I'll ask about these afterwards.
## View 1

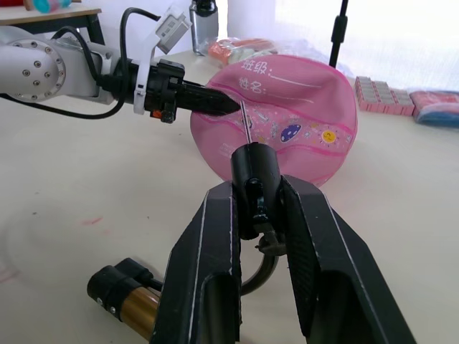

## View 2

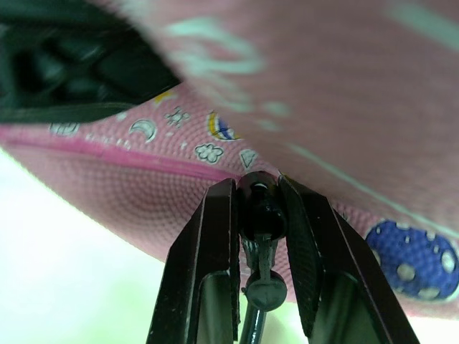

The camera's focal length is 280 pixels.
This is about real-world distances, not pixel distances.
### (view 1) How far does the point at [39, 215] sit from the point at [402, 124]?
558 millimetres

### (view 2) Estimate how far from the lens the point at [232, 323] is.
65 millimetres

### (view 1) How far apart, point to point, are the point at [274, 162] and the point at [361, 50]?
698 millimetres

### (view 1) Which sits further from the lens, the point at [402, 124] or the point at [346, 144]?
the point at [402, 124]

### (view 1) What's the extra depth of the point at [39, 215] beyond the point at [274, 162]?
199 millimetres

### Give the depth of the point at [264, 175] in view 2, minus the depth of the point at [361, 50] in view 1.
-564 millimetres

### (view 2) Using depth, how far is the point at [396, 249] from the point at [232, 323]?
57 millimetres

